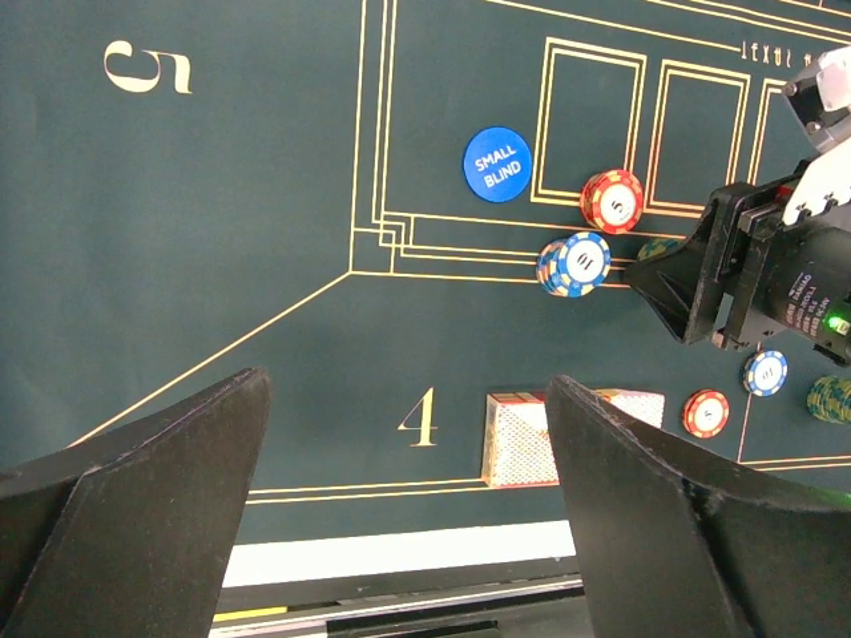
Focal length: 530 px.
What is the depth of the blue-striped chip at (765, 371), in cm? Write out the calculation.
Physical size ≈ 3.8 cm
Opposite edges: (765, 351), (765, 395)
Size in pixels = 395 - 351 = 44 px
Depth = focal length · physical size / size in pixels = 530 · 3.8 / 44 = 45.8 cm
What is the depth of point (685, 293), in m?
0.328
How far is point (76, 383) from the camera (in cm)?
31.0
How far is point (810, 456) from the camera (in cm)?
47.6
